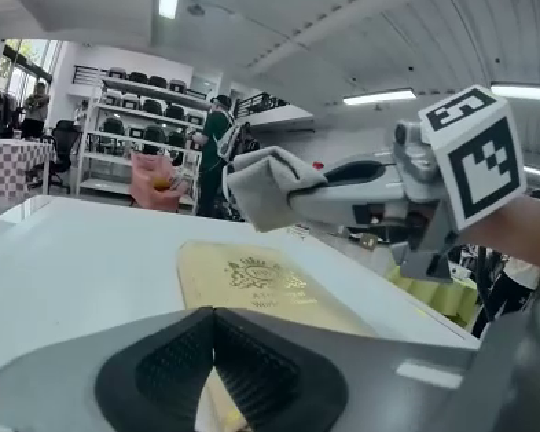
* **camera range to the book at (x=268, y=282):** 0.24 m.
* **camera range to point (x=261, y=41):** 2.72 m.
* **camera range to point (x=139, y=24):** 2.10 m.
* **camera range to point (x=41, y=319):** 0.10 m.
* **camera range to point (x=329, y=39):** 2.39 m.
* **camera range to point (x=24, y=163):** 1.01 m.
